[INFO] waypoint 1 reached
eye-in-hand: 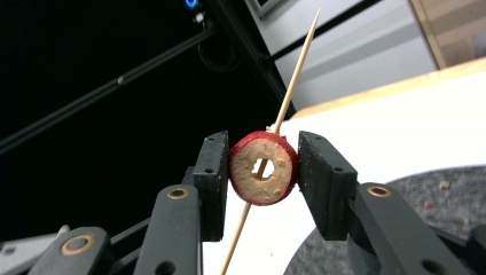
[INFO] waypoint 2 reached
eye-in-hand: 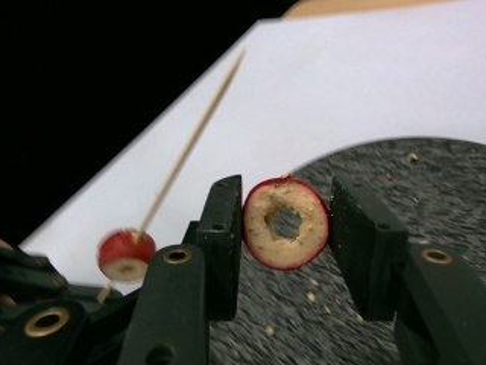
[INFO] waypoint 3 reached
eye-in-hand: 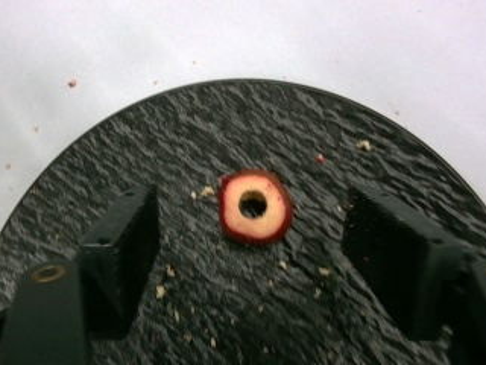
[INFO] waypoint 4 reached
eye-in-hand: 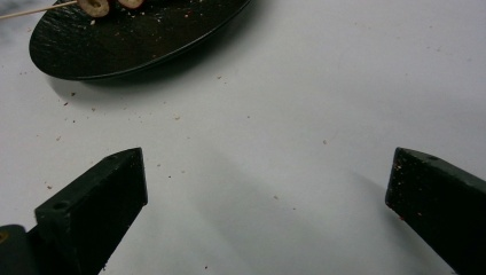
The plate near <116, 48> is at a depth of 195 mm.
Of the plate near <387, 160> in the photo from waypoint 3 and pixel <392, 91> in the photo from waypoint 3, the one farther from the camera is pixel <392, 91> in the photo from waypoint 3.
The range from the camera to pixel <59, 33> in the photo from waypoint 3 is 190 mm.
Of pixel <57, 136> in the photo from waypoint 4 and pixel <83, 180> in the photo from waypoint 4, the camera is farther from pixel <57, 136> in the photo from waypoint 4.
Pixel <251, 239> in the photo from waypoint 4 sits 104 mm from the camera.
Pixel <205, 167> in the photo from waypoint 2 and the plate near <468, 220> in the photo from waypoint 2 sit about 244 mm from each other.
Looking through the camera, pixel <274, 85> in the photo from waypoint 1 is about 1524 mm away.
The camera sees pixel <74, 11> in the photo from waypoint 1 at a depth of 1103 mm.
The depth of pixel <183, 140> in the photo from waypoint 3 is 147 mm.
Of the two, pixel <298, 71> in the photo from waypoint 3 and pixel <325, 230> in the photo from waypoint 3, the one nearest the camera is pixel <325, 230> in the photo from waypoint 3.
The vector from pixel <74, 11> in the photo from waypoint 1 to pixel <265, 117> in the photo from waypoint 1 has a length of 1126 mm.
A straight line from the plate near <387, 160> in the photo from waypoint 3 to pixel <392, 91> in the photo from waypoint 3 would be 49 mm long.
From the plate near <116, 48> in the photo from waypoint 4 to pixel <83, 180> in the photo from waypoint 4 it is 163 mm.
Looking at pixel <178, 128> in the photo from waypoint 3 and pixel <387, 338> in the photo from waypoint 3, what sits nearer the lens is pixel <387, 338> in the photo from waypoint 3.
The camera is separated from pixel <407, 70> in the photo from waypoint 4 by 136 mm.
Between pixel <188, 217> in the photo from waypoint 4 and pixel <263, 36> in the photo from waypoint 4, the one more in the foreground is pixel <188, 217> in the photo from waypoint 4.
